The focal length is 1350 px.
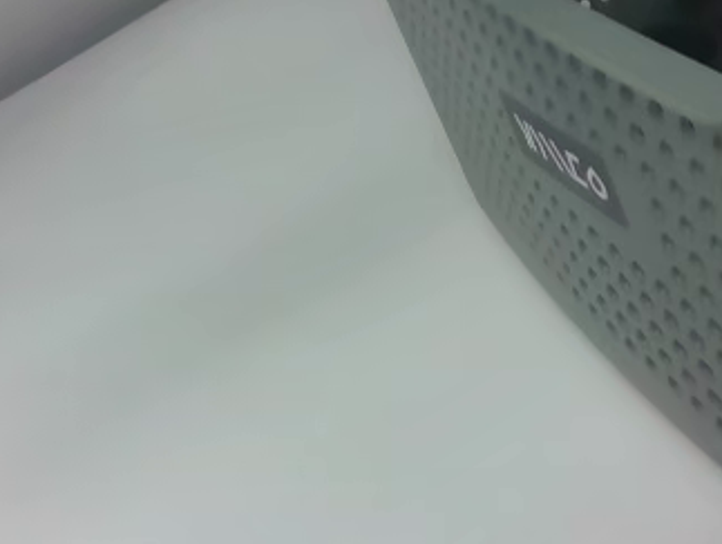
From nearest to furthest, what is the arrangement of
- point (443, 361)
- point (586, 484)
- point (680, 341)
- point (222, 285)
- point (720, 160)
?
point (720, 160), point (680, 341), point (586, 484), point (443, 361), point (222, 285)

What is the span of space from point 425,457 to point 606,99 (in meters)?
0.169

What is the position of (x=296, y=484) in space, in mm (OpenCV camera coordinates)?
(-21, 69, 438)

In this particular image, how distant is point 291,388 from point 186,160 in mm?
185

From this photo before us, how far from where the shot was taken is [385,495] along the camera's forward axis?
1.373 ft

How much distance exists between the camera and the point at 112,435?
0.494 metres

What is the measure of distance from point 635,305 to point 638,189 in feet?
0.184

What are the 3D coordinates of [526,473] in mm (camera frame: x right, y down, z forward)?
(49, 60, 403)

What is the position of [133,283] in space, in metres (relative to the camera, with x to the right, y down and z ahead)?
(-0.096, 0.005, 0.565)

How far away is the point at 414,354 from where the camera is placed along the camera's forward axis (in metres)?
0.461

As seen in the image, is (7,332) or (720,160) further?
(7,332)

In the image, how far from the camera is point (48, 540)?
465 mm

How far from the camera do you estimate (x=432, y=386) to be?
44.6cm

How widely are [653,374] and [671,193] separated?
0.315 ft

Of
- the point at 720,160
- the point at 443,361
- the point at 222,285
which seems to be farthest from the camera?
the point at 222,285

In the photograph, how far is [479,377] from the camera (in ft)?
1.448

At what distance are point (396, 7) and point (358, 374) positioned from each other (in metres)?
0.123

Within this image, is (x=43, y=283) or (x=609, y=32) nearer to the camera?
(x=609, y=32)

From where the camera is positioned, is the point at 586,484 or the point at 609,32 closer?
the point at 609,32

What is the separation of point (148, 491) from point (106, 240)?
16.9cm

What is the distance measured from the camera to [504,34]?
1.064 ft

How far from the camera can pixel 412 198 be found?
530 mm

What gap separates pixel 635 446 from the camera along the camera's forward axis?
395mm
